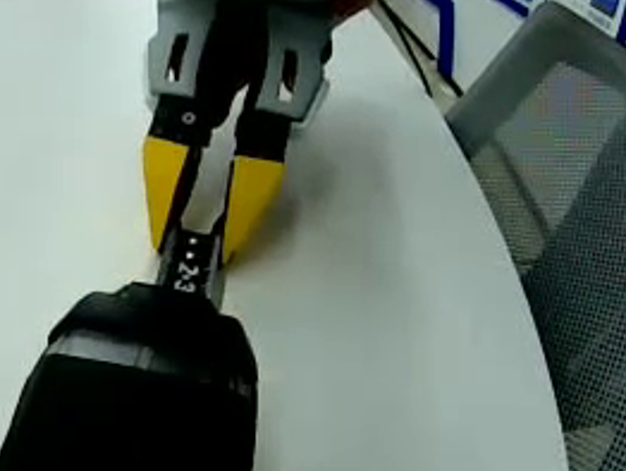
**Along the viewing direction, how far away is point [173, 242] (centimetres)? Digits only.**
21.3

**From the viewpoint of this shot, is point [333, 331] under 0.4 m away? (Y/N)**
Y.

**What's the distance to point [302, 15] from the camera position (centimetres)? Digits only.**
23.3

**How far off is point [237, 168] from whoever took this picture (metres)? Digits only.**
0.220

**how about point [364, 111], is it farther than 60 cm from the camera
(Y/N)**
N.

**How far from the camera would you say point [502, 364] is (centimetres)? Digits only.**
23.5

